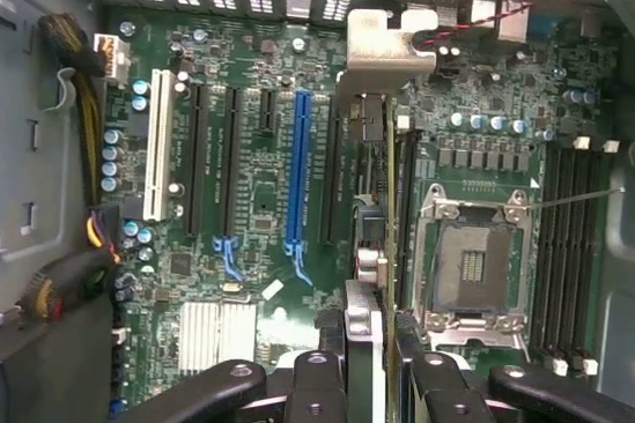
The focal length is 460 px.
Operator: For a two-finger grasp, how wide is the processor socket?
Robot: 3.0 inches
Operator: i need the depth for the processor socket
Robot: 11.5 inches
